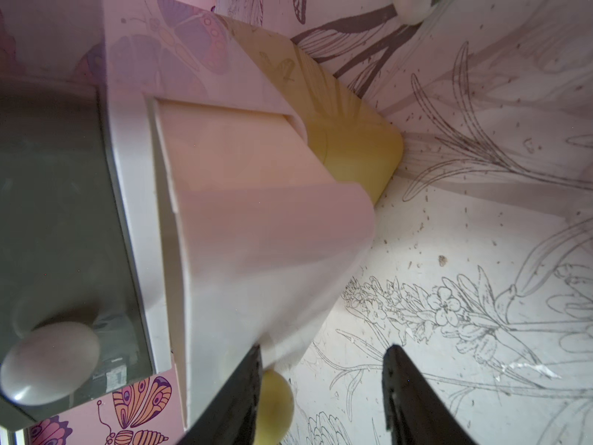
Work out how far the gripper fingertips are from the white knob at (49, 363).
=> 108 millimetres.
